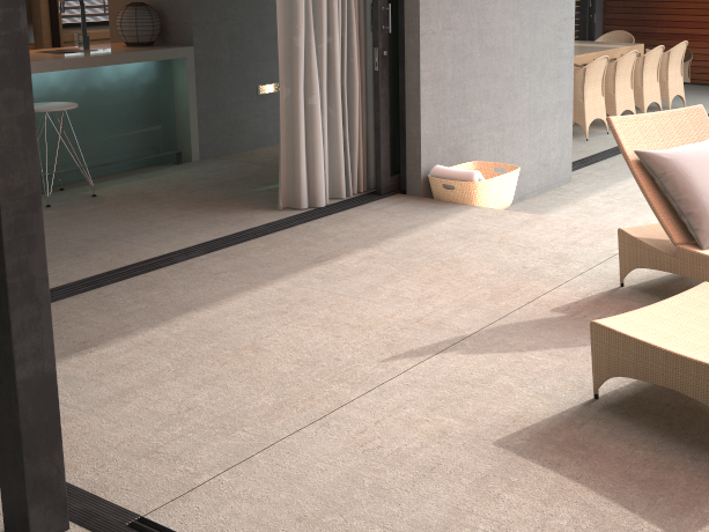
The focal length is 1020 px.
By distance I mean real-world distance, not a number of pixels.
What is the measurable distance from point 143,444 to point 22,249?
1046 millimetres

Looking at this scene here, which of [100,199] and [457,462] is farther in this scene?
[100,199]

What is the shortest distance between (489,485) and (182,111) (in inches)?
217

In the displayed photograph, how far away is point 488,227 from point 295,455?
9.68 ft

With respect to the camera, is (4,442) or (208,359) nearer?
(4,442)

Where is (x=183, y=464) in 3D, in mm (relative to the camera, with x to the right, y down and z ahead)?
(-540, 627, 3411)

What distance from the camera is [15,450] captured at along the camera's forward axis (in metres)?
2.88

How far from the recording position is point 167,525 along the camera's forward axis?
10.0 feet

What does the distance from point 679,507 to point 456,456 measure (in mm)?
726

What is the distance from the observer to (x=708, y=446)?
132 inches

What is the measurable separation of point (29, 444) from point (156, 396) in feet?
3.49

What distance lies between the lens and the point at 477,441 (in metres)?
3.47

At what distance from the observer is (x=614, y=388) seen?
151 inches

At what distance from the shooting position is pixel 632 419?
3570 millimetres

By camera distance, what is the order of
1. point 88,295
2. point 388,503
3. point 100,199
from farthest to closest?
point 100,199 > point 88,295 > point 388,503

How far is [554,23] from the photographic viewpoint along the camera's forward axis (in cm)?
791

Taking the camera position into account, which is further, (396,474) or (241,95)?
(241,95)

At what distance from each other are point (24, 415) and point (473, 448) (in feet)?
4.59

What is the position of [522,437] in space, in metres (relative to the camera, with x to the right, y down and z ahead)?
(0.57, 0.58, 3.48)

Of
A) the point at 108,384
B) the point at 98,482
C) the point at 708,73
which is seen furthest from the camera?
the point at 708,73

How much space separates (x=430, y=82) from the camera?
22.1 ft

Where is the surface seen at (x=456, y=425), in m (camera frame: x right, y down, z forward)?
(0.35, 0.55, 3.59)

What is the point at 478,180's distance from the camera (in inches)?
262
